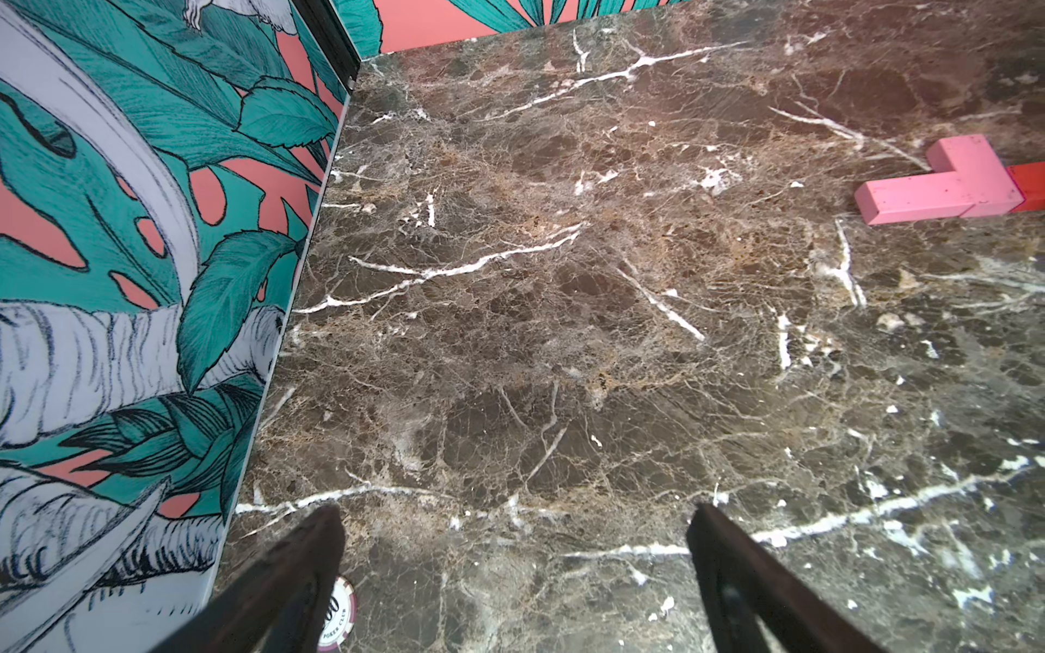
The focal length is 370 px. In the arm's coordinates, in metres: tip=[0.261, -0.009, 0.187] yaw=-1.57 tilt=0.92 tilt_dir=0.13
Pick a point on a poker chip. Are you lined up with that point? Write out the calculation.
Poker chip: at (339, 614)
Spot straight below the gripper: (556, 509)
Gap right in the picture ≈ -0.151 m
Gap up in the picture ≈ -0.060 m
Picture right, in the arm's axes = (cos(yaw), sin(yaw)) = (cos(-1.57), sin(-1.57)) = (0.001, -1.000)
Picture up, in the arm's axes = (-sin(yaw), cos(yaw)) = (1.000, 0.001)
Move = gap right × picture right + gap up × picture up = -0.151 × (0.001, -1.000) + (-0.060) × (1.000, 0.001) = (-0.060, 0.151) m
Goal = tip + move = (0.261, -0.009) + (-0.060, 0.151) = (0.201, 0.142) m
Length of the move = √((-0.060)² + 0.151²) = 0.162 m
Lined up (within 0.02 m)? 0.162 ≥ 0.02, so no
